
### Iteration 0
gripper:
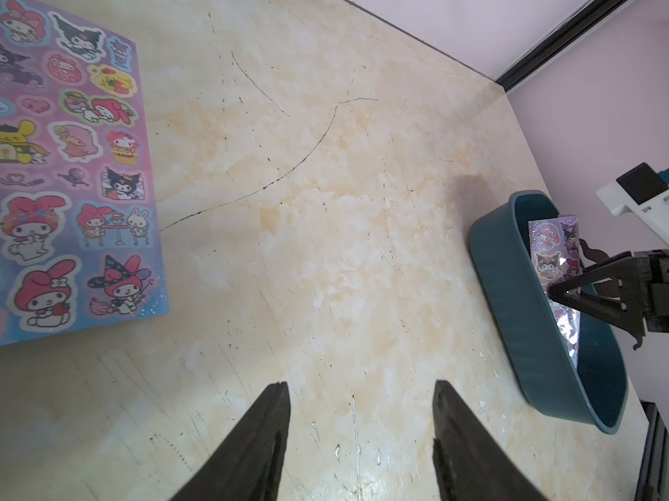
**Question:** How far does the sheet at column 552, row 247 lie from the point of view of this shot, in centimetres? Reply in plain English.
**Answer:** The camera sees the sheet at column 552, row 247 at a depth of 30.3 centimetres.

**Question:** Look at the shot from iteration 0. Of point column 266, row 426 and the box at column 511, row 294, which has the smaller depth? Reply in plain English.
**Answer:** Looking at point column 266, row 426 and the box at column 511, row 294, what sits nearer the lens is point column 266, row 426.

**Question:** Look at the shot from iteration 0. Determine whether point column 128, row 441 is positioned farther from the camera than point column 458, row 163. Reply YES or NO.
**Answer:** NO.


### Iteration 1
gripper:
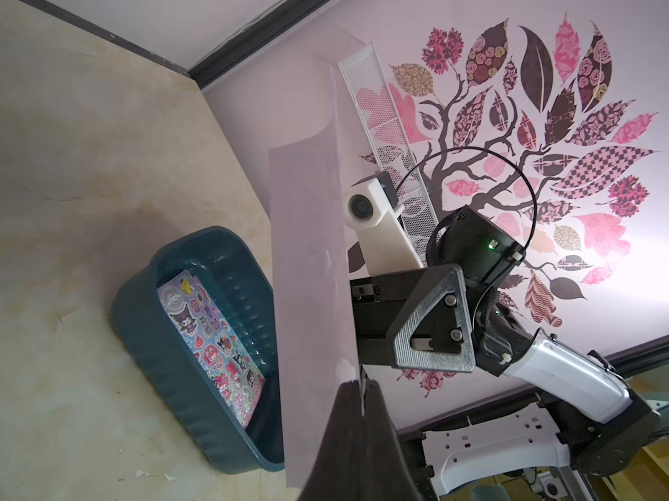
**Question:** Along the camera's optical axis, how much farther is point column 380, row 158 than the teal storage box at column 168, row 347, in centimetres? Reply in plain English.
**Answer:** The additional distance from the camera to point column 380, row 158, beyond the teal storage box at column 168, row 347, is 39.4 centimetres.

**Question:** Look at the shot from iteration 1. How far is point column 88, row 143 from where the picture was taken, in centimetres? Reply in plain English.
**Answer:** The picture puts point column 88, row 143 at a depth of 32.1 centimetres.

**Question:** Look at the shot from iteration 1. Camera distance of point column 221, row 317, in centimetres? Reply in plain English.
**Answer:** Along the camera's viewing axis, point column 221, row 317 is 38.8 centimetres out.

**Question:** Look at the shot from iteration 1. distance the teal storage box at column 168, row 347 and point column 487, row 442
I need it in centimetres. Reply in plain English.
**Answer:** Measured point to point, the teal storage box at column 168, row 347 and point column 487, row 442 are 43.7 centimetres apart.

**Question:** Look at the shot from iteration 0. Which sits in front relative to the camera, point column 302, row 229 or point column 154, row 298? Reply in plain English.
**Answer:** Of point column 302, row 229 and point column 154, row 298, the shallower in depth is point column 154, row 298.

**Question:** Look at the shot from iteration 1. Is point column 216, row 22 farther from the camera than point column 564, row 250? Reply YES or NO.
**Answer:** NO.

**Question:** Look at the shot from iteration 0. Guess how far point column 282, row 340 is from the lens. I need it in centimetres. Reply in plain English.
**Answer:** Seen from the camera, point column 282, row 340 lies at a depth of 18.4 centimetres.

